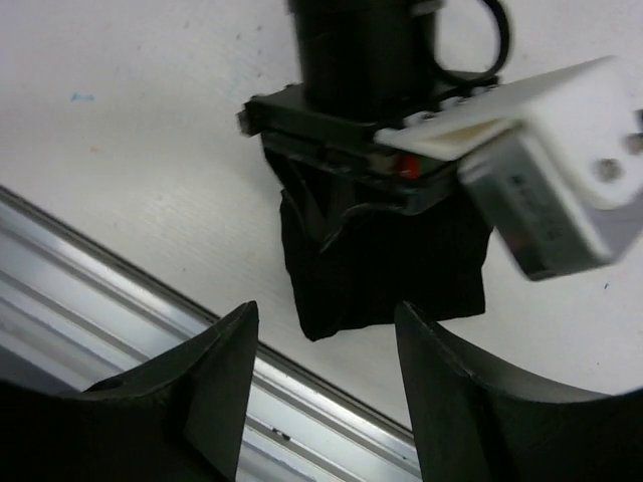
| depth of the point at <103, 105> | 26.6 cm |
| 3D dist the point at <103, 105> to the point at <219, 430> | 25.4 cm |
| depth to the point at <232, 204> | 27.2 cm |
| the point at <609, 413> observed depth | 4.0 cm |
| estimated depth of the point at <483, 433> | 6.9 cm |
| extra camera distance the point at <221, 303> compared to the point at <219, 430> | 18.0 cm |
